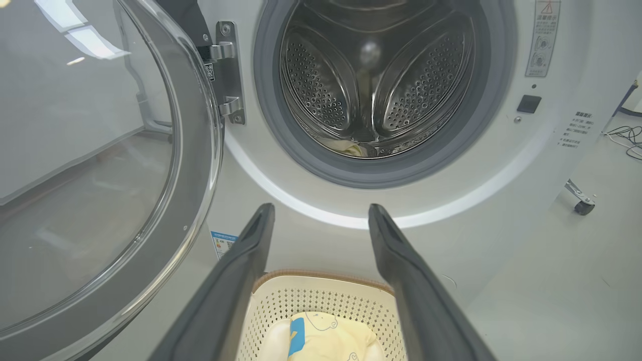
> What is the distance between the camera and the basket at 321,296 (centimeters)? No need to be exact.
~47 centimeters.
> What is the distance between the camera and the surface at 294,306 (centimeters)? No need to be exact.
~48 centimeters.
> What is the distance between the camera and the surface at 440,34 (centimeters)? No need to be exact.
~28 centimeters.
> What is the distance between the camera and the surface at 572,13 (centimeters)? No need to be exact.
~24 centimeters.
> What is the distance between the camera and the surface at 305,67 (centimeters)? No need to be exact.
~34 centimeters.
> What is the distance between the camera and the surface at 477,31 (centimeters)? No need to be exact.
~26 centimeters.
